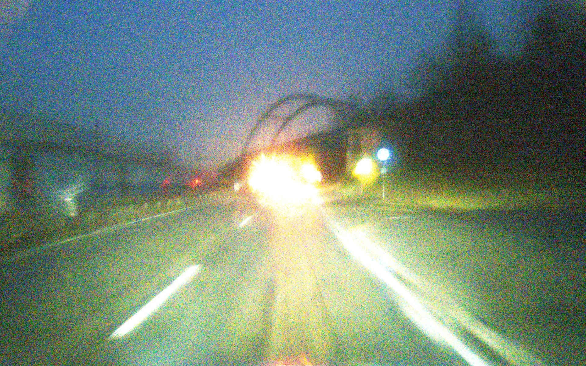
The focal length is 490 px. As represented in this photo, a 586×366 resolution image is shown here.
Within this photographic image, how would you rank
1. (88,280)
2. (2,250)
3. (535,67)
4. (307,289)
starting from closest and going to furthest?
(307,289) < (88,280) < (2,250) < (535,67)

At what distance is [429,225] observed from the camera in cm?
1484

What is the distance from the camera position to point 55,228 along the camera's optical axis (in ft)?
46.0

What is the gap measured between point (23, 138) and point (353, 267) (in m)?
44.1

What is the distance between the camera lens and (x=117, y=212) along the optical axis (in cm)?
1772

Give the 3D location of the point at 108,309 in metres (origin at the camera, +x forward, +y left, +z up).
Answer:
(6.18, 2.37, -1.55)

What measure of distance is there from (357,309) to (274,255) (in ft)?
15.7

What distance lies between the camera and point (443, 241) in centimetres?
1174

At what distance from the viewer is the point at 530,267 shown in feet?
26.4

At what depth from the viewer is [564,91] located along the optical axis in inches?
911

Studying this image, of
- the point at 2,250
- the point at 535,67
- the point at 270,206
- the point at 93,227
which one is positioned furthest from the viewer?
the point at 535,67

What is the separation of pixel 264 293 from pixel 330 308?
128cm

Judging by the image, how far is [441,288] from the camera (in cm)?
703

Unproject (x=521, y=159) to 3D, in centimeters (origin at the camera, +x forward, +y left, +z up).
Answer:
(2326, -1057, 93)

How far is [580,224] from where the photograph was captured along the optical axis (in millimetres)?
11260

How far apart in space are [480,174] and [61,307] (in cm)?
2121

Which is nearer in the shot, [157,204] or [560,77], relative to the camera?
[157,204]

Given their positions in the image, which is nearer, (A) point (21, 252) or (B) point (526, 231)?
(A) point (21, 252)

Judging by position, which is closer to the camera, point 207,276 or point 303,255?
point 207,276

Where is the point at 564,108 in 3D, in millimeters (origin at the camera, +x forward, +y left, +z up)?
(23090, -12512, 3214)

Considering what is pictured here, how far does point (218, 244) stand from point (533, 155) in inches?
655

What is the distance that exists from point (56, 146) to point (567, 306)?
177 feet

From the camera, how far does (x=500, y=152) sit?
82.9 feet
